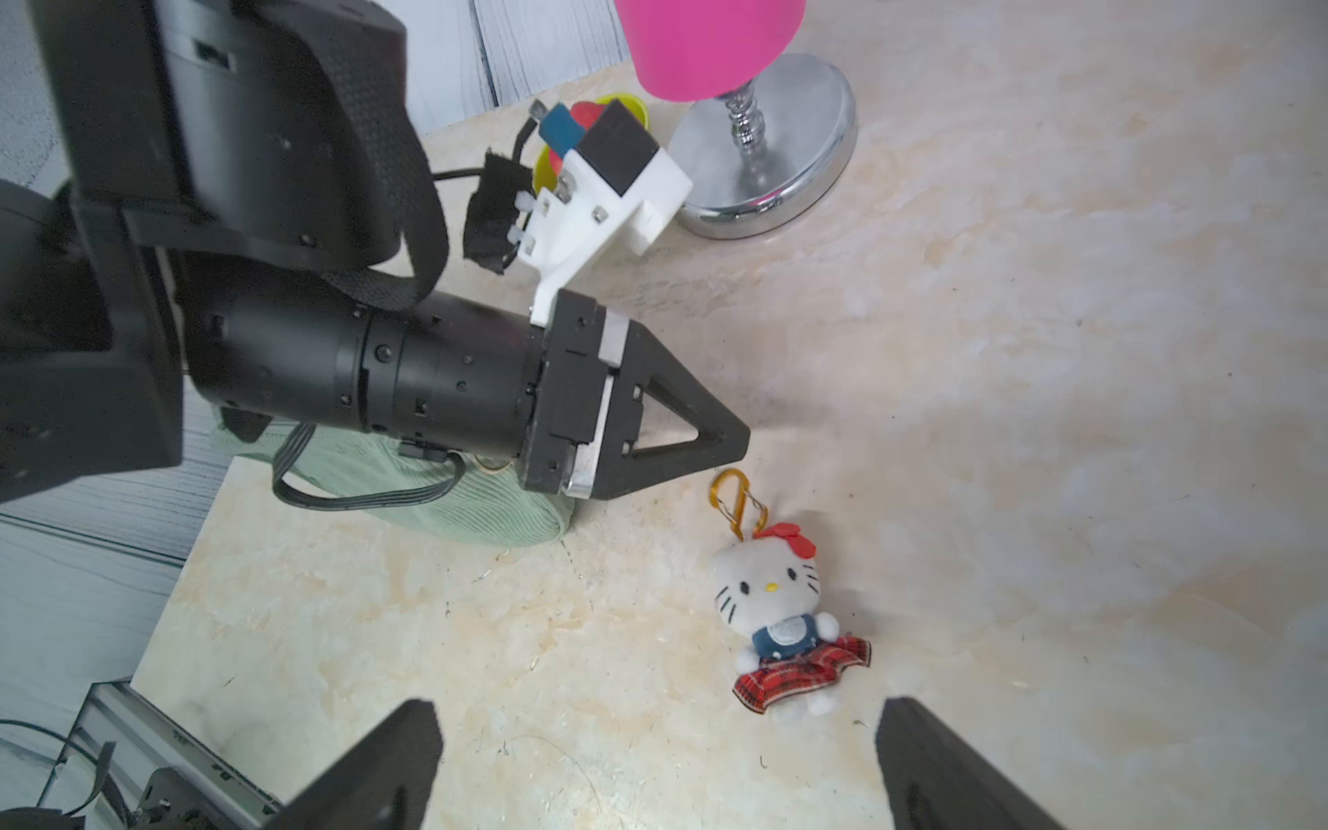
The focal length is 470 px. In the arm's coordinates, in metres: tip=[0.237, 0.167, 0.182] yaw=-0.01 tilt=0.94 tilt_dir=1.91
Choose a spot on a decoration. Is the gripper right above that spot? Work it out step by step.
Decoration: at (780, 611)
Spot straight below the gripper: (787, 675)
Gap right in the picture ≈ 0.000 m
Gap up in the picture ≈ 0.025 m
Picture right, in the arm's axes = (cos(yaw), sin(yaw)) = (cos(-0.01), sin(-0.01)) = (1.000, -0.010)
Picture up, in the arm's axes = (-sin(yaw), cos(yaw)) = (0.010, 1.000)
Move = gap right × picture right + gap up × picture up = 0.000 × (1.000, -0.010) + 0.025 × (0.010, 1.000) = (0.000, 0.025) m
New position = tip + move = (0.237, 0.167) + (0.000, 0.025) = (0.237, 0.192) m
Distance to move = √(0.000² + 0.025²) = 0.025 m
Lined up (within 0.02 m)? 0.025 ≥ 0.02, so no
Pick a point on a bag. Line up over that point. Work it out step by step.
Bag: at (485, 517)
Spot straight below the gripper: (787, 675)
Gap right in the picture ≈ -0.176 m
Gap up in the picture ≈ 0.079 m
Picture right, in the arm's axes = (cos(yaw), sin(yaw)) = (cos(-0.01), sin(-0.01)) = (1.000, -0.010)
Picture up, in the arm's axes = (-sin(yaw), cos(yaw)) = (0.010, 1.000)
Move = gap right × picture right + gap up × picture up = -0.176 × (1.000, -0.010) + 0.079 × (0.010, 1.000) = (-0.175, 0.081) m
New position = tip + move = (0.237, 0.167) + (-0.175, 0.081) = (0.062, 0.248) m
Distance to move = √((-0.175)² + 0.081²) = 0.193 m
Lined up already (within 0.02 m)? 0.193 ≥ 0.02, so no
